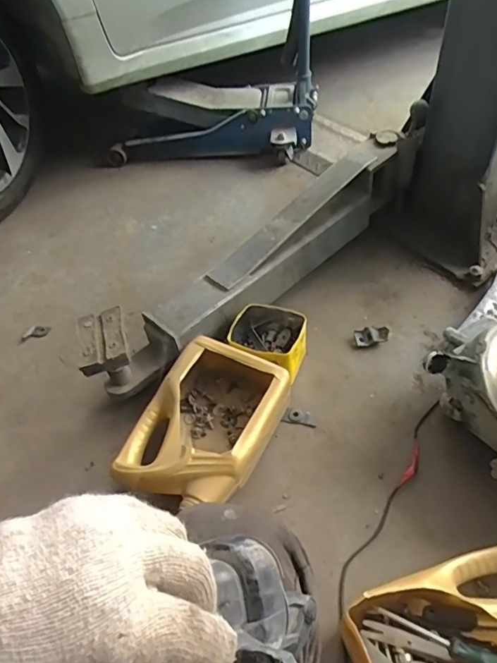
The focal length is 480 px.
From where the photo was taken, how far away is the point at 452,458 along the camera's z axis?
0.79 m

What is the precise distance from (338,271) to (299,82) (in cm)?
67.4

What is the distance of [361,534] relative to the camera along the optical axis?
0.72 m

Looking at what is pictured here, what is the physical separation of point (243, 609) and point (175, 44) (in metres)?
1.51

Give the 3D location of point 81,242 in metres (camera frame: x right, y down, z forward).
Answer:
(-0.461, -0.246, 1.314)

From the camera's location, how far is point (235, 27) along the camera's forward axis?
146.8cm

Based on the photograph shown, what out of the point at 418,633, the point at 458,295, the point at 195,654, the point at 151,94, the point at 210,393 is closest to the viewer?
the point at 195,654

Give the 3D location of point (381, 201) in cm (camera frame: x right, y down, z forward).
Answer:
(33.3, -32.7, 119.2)

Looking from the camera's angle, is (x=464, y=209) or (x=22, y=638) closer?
(x=22, y=638)

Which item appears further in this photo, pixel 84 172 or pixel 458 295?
pixel 84 172

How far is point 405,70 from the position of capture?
6.246ft

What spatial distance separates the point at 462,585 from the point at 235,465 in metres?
0.35

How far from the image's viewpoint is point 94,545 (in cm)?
18.7

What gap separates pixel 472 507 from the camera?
741mm

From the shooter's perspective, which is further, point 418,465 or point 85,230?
point 85,230

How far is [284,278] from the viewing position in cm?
103.1

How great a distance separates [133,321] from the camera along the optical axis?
1.08 metres

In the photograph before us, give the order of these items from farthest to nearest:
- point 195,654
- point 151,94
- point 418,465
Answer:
point 151,94 > point 418,465 > point 195,654

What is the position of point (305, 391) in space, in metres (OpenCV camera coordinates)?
(0.109, 0.114, 0.907)

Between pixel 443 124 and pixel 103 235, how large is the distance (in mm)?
904

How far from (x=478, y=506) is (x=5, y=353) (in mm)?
954

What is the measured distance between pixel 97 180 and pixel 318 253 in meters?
0.83

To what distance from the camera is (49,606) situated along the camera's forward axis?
0.559ft
